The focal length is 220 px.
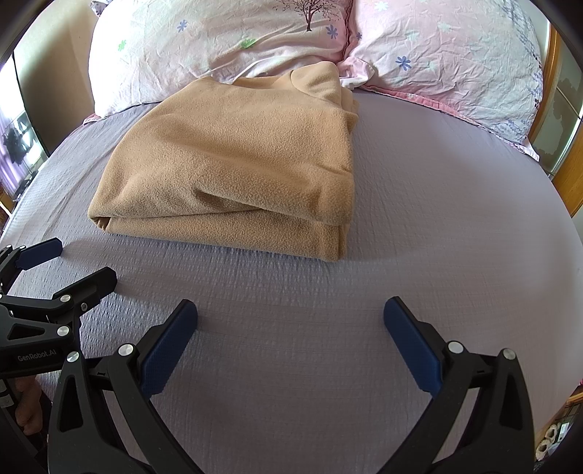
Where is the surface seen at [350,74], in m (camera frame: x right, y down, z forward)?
(0.101, -0.265, 0.285)

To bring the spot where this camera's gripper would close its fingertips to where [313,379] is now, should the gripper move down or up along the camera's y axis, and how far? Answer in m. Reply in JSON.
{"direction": "down", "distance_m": 0.038}

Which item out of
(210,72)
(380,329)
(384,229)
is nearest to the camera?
(380,329)

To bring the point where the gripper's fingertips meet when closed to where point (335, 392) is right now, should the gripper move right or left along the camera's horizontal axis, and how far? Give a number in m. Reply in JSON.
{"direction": "right", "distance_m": 0.023}

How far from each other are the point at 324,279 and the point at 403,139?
194 millimetres

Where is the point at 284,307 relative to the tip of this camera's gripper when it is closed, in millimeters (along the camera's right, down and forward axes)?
(-4, 3, -7)

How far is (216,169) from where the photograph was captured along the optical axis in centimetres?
11.2

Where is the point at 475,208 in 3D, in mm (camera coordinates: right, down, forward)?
(185, -29, 163)

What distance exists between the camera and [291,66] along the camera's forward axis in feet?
0.887

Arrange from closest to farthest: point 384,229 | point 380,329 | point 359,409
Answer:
point 359,409, point 380,329, point 384,229

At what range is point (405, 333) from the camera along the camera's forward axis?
87 mm

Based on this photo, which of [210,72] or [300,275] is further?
[210,72]

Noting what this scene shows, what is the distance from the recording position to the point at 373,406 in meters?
0.089

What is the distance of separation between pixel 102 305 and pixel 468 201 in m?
0.334

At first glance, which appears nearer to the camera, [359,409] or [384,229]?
[359,409]

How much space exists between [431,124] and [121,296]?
40.9 centimetres

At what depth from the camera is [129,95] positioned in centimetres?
29.3

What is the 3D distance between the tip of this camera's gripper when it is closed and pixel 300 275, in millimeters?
15

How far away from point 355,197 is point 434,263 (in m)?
0.078

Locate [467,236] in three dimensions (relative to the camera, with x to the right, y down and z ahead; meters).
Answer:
(0.151, -0.001, 0.145)

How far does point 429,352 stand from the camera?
6.4 centimetres

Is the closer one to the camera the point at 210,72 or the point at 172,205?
the point at 172,205

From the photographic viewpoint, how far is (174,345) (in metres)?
0.083

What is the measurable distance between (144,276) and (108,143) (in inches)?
10.58

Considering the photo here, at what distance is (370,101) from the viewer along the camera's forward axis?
0.274m

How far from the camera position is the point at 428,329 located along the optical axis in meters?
0.077

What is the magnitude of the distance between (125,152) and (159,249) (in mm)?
82
